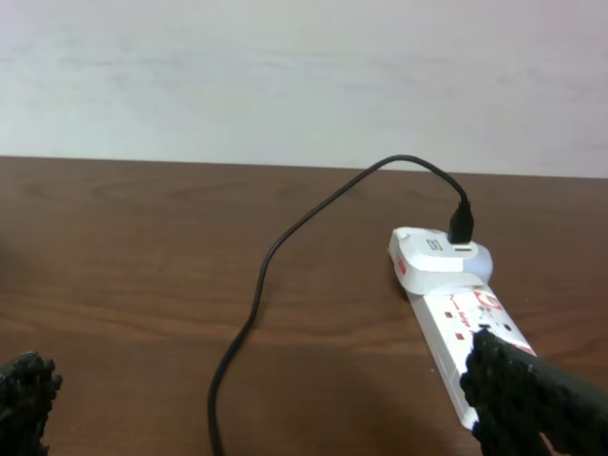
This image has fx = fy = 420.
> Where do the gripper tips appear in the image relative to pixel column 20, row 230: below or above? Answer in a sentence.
In the image, the gripper tips are below pixel column 20, row 230.
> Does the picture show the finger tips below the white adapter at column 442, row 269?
Yes.
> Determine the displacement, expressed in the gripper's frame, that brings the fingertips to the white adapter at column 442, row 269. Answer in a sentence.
The TCP reaches the white adapter at column 442, row 269 after a tool-frame translation of 151 mm right, 90 mm down and 209 mm forward.
